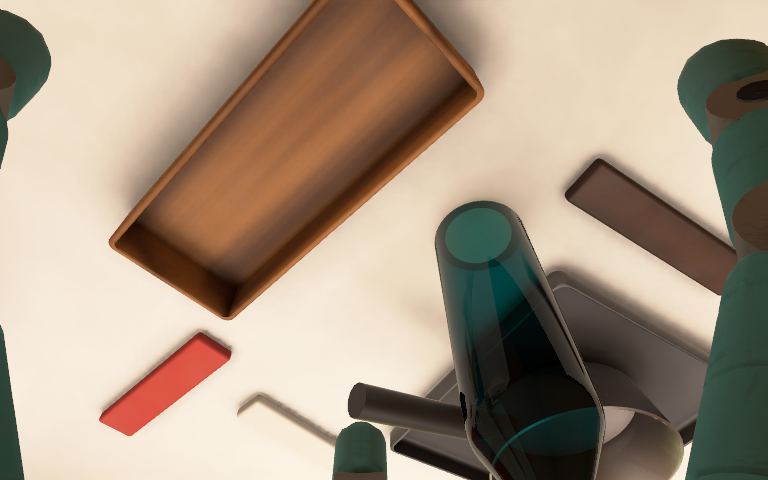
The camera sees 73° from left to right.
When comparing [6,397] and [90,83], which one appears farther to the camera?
[90,83]

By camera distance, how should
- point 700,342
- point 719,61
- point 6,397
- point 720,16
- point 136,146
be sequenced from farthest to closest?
point 700,342, point 136,146, point 720,16, point 719,61, point 6,397

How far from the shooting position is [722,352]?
75 millimetres

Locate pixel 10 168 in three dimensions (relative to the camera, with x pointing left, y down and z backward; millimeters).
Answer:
(229, -44, -320)

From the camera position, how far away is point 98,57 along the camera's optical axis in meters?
0.284

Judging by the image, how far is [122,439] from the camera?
0.469m

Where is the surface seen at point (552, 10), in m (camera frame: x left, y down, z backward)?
(-0.088, -0.120, -0.274)

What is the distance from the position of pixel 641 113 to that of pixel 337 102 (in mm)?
177

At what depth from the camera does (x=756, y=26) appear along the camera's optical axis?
27.9 centimetres

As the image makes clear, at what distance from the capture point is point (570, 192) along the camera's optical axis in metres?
0.326

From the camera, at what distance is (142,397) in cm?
42.3

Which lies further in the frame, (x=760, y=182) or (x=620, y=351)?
(x=620, y=351)

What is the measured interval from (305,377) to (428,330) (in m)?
0.111

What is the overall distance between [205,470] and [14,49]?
468mm

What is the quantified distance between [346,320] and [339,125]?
15.5 centimetres

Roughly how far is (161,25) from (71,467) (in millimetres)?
430

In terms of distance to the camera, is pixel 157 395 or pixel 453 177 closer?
pixel 453 177

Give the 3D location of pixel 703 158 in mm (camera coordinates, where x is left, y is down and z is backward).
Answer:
(-197, -50, -322)

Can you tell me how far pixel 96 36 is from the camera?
0.278 meters

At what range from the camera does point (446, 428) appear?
34.2 centimetres

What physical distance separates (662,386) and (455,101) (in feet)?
1.032

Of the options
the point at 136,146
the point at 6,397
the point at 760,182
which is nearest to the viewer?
the point at 6,397

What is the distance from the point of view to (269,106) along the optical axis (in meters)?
0.297
